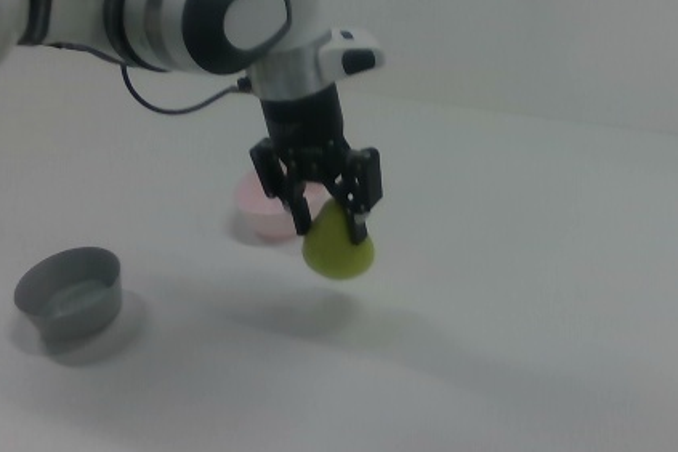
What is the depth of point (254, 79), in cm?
89.6
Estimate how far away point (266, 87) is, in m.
0.89
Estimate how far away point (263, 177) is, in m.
1.00
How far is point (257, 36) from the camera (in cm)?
80.8
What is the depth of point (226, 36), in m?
0.79
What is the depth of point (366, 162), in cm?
92.7
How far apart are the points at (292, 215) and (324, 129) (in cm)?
13.1
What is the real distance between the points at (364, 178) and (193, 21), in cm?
24.4
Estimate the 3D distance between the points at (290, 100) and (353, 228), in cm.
14.7
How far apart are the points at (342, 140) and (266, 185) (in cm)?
11.1
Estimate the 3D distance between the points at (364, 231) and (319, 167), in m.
0.09
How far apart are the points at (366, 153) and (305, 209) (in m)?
0.12
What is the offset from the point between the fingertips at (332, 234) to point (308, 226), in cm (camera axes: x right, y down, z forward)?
-2.6, -0.7, 1.6
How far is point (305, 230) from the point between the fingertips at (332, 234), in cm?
3.2
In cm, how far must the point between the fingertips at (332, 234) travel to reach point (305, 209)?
4.0
